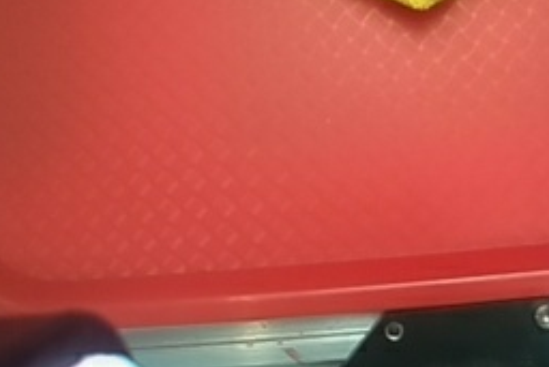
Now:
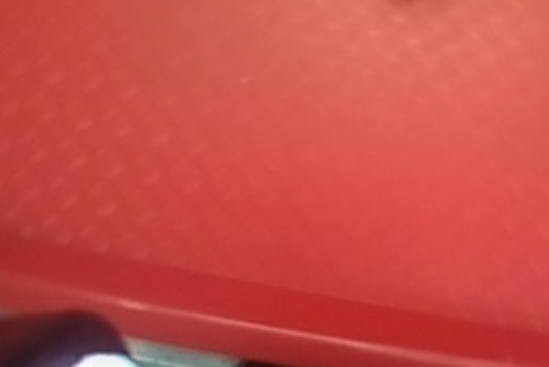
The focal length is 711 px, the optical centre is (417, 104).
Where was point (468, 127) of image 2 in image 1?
[491, 109]
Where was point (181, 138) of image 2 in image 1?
[295, 174]
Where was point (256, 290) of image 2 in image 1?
[377, 263]
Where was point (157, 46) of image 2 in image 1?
[261, 115]
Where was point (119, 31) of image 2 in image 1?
[231, 113]
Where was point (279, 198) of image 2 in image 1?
[375, 196]
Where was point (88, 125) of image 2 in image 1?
[230, 183]
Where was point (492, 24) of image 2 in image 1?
[487, 32]
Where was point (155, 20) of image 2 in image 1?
[254, 98]
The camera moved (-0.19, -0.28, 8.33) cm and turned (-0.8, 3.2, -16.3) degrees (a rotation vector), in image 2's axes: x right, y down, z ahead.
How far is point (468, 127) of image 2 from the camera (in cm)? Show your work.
Same point in image 1: (491, 109)
Lens distortion: small
Without the rotation = (491, 109) rotated by (0.8, -3.2, 16.3) degrees = (449, 114)
Disparity in x = 449 - 468 = -19 px
Pixels from centre = 449 - 417 = 32 px
Depth = (focal length * move right - pixels from centre * move ahead) / disparity = (711 * (-0.19) - 32 * 8.33) / (-19) = (-135.09 - 266.56) / (-19) = -401.65 / (-19) = 21.1 cm
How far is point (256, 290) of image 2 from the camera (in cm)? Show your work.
Same point in image 1: (377, 263)
Lens distortion: small
Without the rotation = (377, 263) rotated by (0.8, -3.2, 16.3) degrees = (296, 230)
Disparity in y = 230 - 290 = -60 px
Pixels from centre = 230 - 104 = 126 px
Depth = (focal length * move down - pixels from centre * move ahead) / disparity = (711 * (-0.28) - 126 * 8.33) / (-60) = (-199.08 - 1049.58) / (-60) = -1248.66 / (-60) = 20.8 cm
